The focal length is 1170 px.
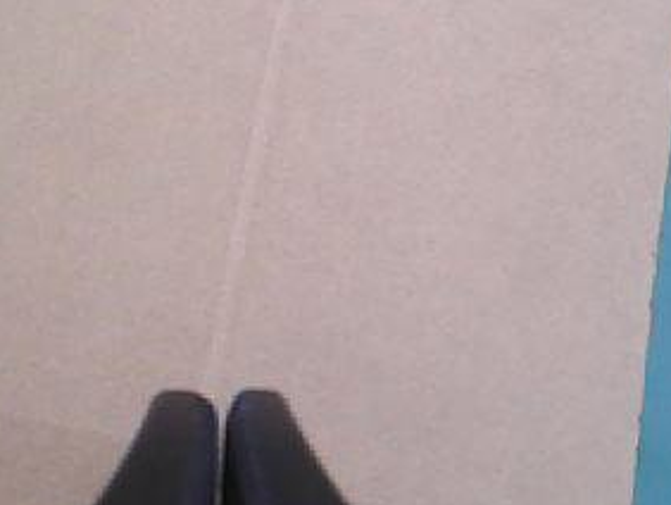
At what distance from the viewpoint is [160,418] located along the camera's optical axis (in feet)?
0.357

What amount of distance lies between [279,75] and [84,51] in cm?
5.0

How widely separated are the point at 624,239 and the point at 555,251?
0.017 meters

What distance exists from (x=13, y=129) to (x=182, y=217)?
4.8 centimetres

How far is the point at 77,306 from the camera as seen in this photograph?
0.278 m

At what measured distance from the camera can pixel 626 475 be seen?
28.8cm

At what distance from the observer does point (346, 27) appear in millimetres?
297

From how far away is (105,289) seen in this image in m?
0.279

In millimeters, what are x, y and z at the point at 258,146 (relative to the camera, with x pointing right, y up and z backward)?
(-19, 26, -290)

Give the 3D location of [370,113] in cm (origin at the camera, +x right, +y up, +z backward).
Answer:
(0.9, 3.5, -29.4)

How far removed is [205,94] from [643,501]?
0.461 ft

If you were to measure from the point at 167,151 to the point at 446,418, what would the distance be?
0.092 meters

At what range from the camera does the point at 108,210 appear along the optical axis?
0.283 meters

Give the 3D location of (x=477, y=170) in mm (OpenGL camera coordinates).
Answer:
(35, 20, -295)

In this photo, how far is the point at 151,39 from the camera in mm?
291

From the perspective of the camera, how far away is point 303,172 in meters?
0.290

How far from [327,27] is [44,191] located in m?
0.082

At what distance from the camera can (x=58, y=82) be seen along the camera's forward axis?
287 millimetres
